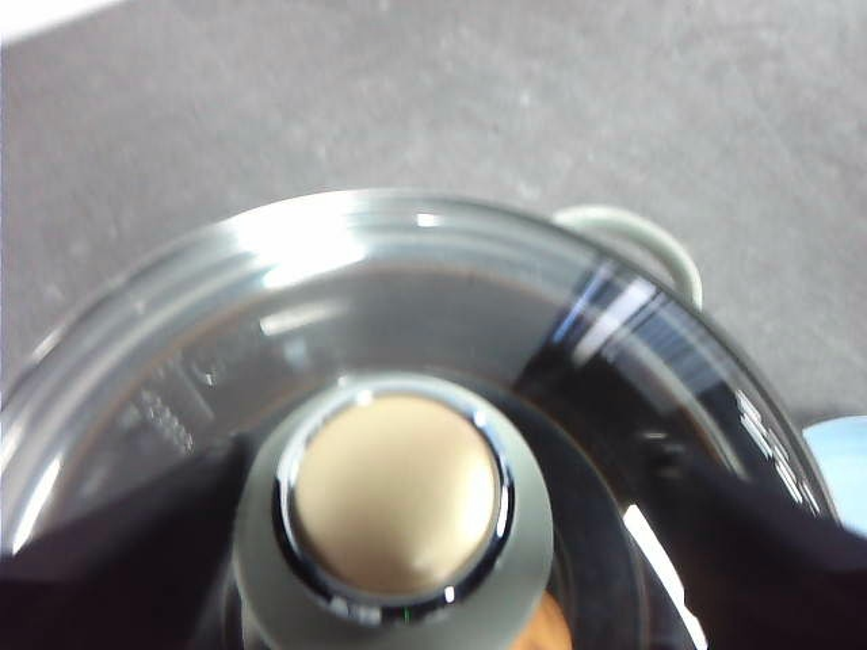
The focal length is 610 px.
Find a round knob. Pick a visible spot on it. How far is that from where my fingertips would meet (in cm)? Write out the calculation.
Where the fingertips would meet: pixel (443, 449), depth ≈ 13.3 cm
Round knob: pixel (396, 497), depth ≈ 11.9 cm
Forward = object depth - fingertip depth = 11.9 - 13.3 = -1.4 cm
Right of the fingertips ≈ -0.9 cm
Down from the fingertips ≈ 0.6 cm
Total distance = √(forward² + right² + down²) = √((-1.4)² + (-0.9)² + 0.6²) = 1.8 cm
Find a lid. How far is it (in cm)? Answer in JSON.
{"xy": [339, 331], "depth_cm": 22.3}
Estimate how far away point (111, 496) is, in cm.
18.9
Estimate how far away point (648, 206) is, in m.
0.41
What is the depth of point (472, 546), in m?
0.12
